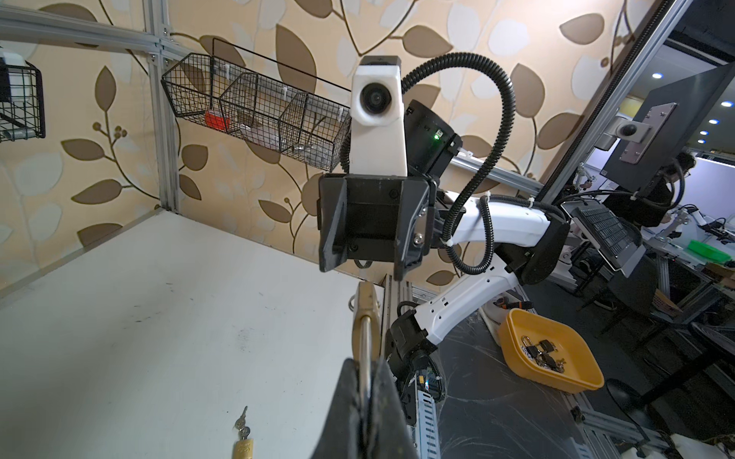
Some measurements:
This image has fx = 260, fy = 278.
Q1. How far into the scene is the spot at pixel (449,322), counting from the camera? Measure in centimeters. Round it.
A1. 48 cm

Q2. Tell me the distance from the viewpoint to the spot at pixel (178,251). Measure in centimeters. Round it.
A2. 66 cm

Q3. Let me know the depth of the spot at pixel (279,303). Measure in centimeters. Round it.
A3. 63 cm

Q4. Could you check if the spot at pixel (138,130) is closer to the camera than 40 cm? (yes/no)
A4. no

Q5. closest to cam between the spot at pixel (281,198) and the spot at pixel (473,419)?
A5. the spot at pixel (473,419)

